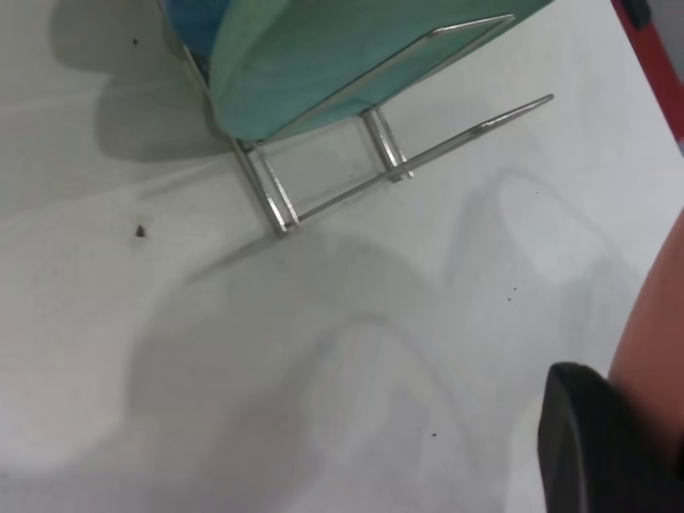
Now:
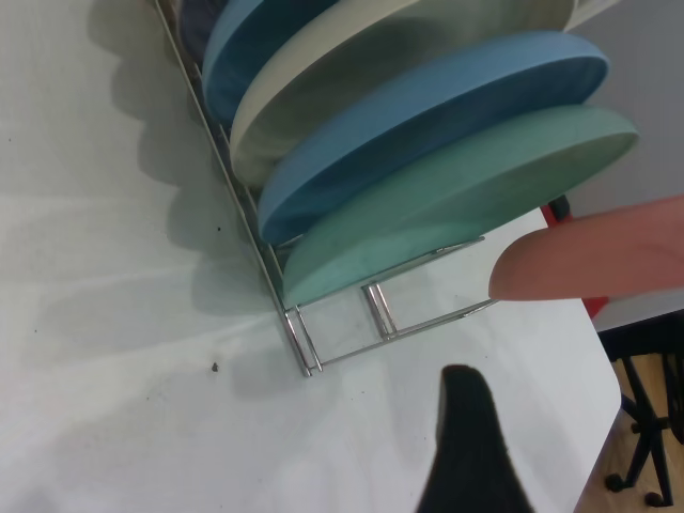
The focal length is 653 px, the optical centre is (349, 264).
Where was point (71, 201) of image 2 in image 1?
out of view
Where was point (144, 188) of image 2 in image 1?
out of view
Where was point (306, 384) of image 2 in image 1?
[282, 247]
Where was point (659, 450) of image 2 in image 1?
out of view
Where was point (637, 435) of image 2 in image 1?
out of view
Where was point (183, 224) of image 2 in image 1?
[77, 36]
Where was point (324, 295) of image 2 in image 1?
[284, 123]
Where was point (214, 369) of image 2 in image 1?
[139, 234]
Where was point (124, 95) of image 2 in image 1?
out of view
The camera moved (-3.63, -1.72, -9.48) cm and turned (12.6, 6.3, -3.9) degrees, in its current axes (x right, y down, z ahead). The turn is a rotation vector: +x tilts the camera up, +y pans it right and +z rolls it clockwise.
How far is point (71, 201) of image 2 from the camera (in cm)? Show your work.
Match in image 1: out of view, so can't triangulate
Depth by eye ≈ 29.5 cm
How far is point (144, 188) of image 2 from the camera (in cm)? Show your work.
Match in image 1: out of view, so can't triangulate
Depth by eye ≈ 32.8 cm
